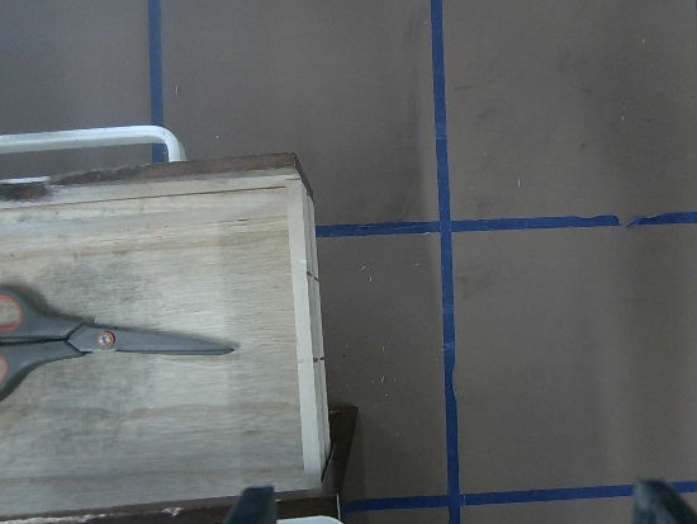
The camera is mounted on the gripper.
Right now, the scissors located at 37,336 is 32.5 cm from the gripper tips.
